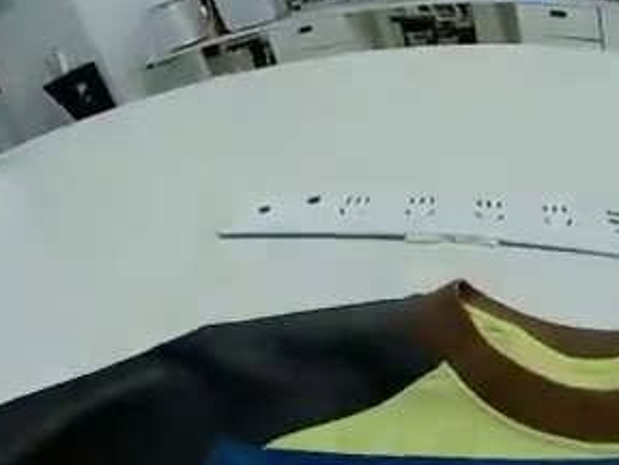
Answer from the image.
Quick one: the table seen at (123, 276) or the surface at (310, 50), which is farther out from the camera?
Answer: surface at (310, 50)
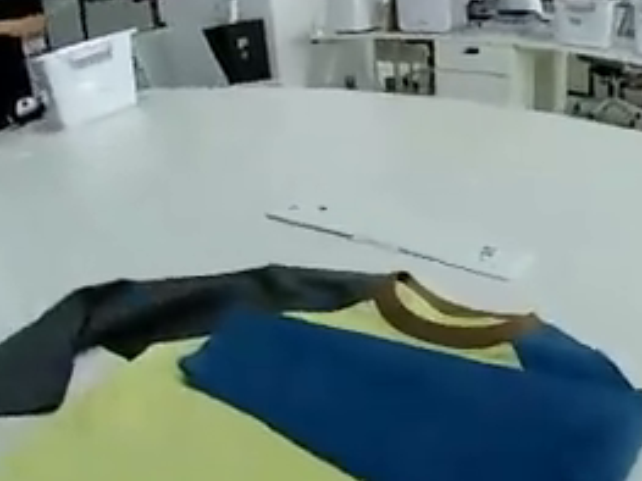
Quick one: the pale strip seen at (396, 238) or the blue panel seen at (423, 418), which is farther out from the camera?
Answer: pale strip
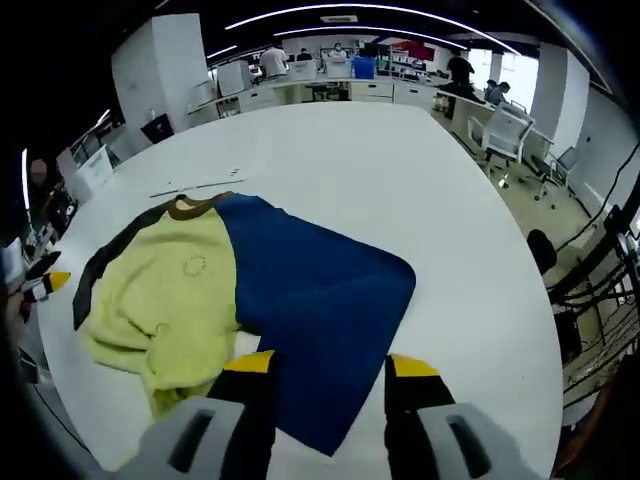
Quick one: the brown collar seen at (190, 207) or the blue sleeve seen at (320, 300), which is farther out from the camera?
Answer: brown collar
